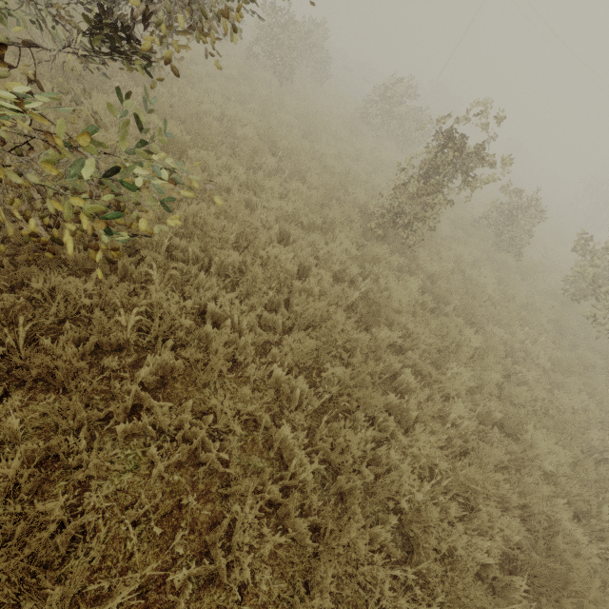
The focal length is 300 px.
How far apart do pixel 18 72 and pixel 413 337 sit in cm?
815

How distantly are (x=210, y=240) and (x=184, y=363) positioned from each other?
75.0 inches

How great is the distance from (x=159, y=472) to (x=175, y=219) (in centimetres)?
221

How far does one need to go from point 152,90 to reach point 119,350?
7.38 metres

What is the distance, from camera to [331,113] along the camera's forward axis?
14.2m

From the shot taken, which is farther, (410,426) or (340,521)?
(410,426)

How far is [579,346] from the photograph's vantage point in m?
8.20

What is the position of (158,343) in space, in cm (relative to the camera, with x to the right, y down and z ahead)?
(-157, 41, 327)

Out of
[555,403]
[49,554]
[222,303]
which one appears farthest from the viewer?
[555,403]

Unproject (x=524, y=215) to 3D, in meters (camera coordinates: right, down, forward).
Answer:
(7.36, -2.97, 10.18)

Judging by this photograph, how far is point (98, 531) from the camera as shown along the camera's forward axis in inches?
92.2

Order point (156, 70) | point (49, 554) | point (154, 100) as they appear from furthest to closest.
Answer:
point (156, 70)
point (154, 100)
point (49, 554)

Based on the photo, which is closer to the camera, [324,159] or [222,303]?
[222,303]

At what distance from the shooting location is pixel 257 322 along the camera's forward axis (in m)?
4.42

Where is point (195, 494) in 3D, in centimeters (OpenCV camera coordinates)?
(-95, 165, 265)

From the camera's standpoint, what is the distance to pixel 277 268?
445 cm

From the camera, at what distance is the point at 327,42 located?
3231 cm

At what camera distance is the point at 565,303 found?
931 centimetres

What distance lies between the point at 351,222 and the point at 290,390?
4966mm

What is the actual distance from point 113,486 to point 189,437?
0.68 metres

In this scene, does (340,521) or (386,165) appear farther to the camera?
(386,165)

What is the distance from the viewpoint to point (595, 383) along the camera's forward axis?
6.61m

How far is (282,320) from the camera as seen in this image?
4426 mm
